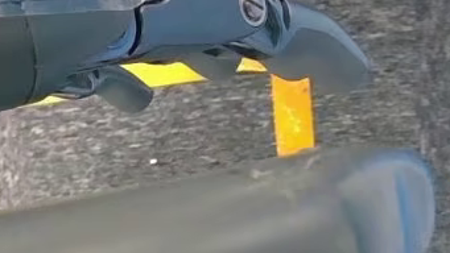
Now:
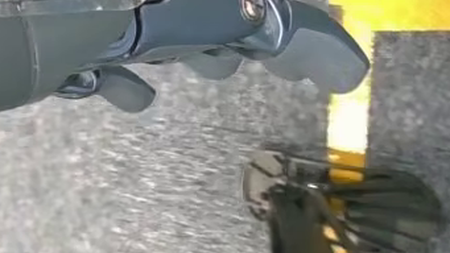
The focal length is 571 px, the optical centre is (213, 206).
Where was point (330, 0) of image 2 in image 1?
hidden
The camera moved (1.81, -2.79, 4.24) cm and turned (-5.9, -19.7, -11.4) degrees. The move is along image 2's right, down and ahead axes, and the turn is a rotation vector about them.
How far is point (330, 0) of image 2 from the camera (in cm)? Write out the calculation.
Same point in image 1: hidden, so can't triangulate
Depth ~ 25.5 cm
